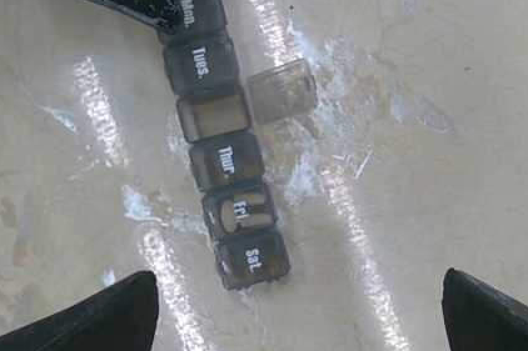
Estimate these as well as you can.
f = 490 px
Euclidean distance, fingertips → the grey pill-organiser strip @ (200, 61)?
a. 11.8 centimetres
b. 17.4 centimetres
c. 37.6 centimetres
d. 25.6 centimetres
Answer: b
